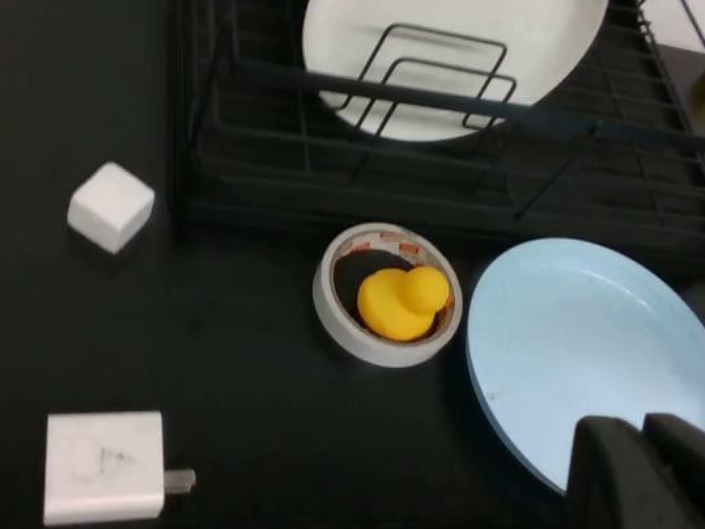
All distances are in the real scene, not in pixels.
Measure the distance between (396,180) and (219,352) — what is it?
7.47 inches

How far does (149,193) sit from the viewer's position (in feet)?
1.581

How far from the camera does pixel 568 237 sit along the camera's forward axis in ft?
1.976

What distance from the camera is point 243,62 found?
1.337 feet

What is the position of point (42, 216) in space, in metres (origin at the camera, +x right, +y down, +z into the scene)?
(-0.188, -0.029, 0.477)

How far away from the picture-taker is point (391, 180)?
56.8cm

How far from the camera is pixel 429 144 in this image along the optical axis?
60.5cm

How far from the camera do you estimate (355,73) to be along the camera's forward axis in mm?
539

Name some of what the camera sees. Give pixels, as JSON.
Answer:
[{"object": "black wire rack", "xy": [254, 144]}]

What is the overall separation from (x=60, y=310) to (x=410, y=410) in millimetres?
215

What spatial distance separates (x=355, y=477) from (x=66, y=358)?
0.175 m

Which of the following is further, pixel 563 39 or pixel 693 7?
pixel 693 7

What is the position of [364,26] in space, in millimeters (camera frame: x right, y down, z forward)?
(8, -155, 519)

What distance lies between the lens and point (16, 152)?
49.7 centimetres

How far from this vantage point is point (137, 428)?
1.309ft

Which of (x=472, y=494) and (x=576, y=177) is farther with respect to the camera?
(x=576, y=177)

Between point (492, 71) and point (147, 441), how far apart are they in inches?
13.19
